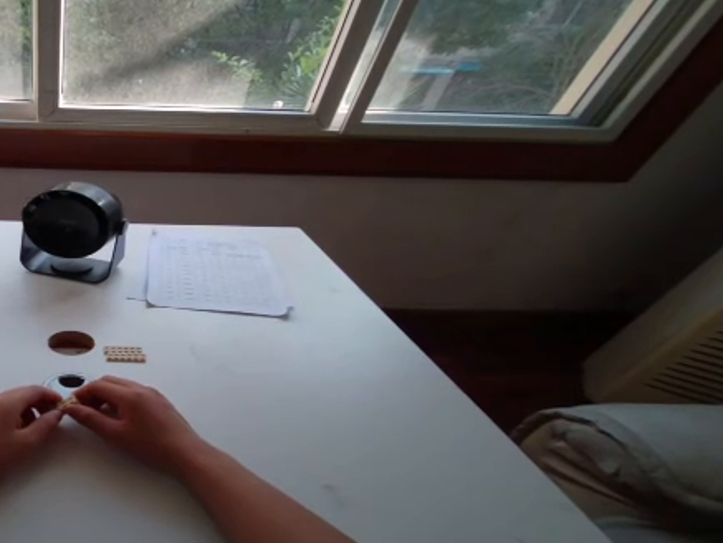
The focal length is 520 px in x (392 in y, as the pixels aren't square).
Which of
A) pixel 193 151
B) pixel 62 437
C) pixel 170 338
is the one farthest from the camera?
pixel 193 151

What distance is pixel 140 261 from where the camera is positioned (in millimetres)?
811

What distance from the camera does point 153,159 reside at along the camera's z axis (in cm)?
140.8

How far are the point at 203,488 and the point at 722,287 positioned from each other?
211.4 cm

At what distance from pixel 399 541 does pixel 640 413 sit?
0.86 meters

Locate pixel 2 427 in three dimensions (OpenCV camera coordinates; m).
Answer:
(-0.277, 0.179, 0.363)

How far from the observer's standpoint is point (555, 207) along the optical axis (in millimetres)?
2242

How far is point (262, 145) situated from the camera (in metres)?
1.49

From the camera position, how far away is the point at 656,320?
2.38m

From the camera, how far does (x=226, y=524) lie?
0.39 m

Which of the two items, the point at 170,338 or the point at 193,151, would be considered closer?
the point at 170,338

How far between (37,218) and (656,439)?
114.9 centimetres

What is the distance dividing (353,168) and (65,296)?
1240mm

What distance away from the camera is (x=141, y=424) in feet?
1.41

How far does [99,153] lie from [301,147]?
549mm

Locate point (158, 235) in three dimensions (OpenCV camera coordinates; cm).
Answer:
(-33.3, -9.7, 93.0)

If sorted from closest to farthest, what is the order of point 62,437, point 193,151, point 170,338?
point 62,437 → point 170,338 → point 193,151

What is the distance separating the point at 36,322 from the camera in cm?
59.3

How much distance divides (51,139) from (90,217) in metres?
0.76

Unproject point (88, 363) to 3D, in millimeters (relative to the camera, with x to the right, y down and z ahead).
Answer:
(-289, 144, 555)

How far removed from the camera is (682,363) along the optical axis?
2320 millimetres
